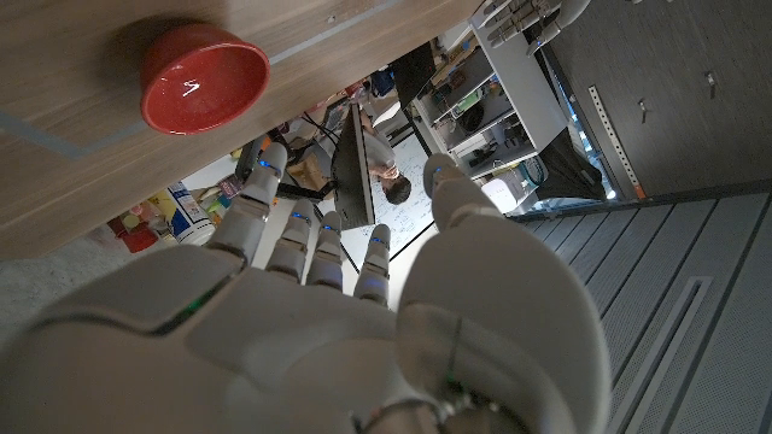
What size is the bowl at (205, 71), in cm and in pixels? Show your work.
True span: about 14.0 cm
Opposite edges: (204, 24), (204, 130)
Span in the image = 130 - 24 = 106 px
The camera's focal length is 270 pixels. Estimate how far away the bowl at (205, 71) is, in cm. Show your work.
Distance = focal length * true span / span in the image = 270 * 14.0 / 106 = 35.7 cm
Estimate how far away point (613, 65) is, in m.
1.842
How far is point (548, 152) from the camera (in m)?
2.383
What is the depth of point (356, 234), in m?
2.285
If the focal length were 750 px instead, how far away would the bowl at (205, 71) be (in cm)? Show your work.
Distance = focal length * true span / span in the image = 750 * 14.0 / 106 = 99.1 cm
